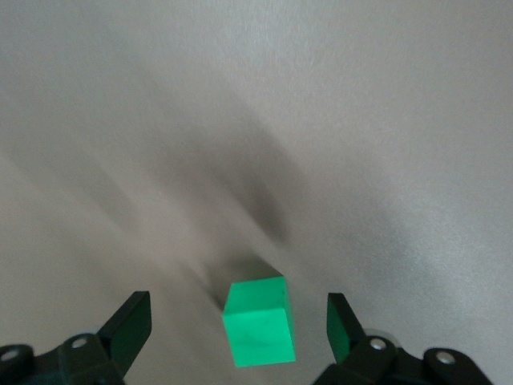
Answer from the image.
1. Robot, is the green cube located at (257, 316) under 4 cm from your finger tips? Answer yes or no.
yes
